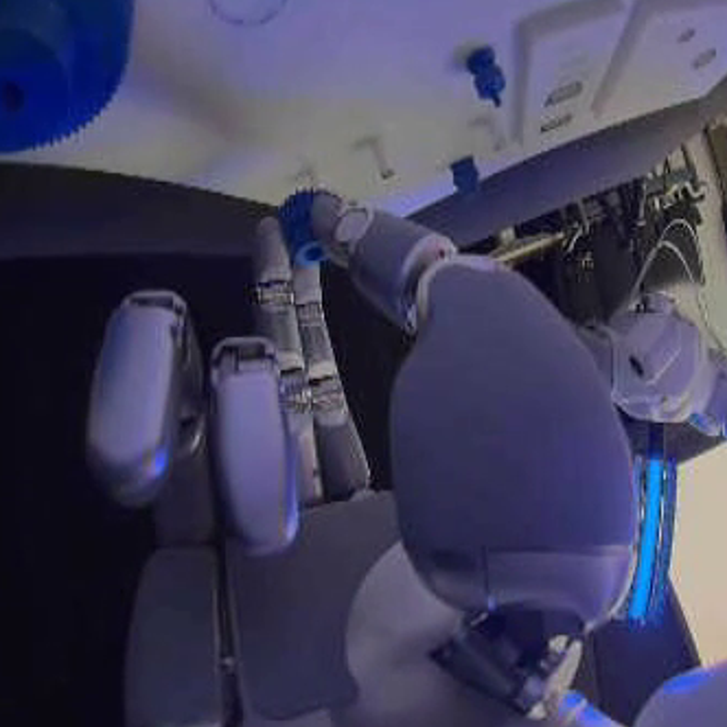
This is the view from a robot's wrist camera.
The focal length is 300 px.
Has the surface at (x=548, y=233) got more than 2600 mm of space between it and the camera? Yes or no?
no
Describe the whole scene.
A grey robotic hand holds a small blue toothed part between its fingertips, next to a pale work surface with other blue parts on it. Part of another robot or machine with a glowing blue strip is visible on the right, and the lighting has a purple tint.
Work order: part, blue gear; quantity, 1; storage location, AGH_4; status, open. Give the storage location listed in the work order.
The storage location is AGH_4.
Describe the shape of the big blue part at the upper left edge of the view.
It is round, with small teeth around its rim.
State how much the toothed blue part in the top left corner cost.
I can't tell its price from a photo.
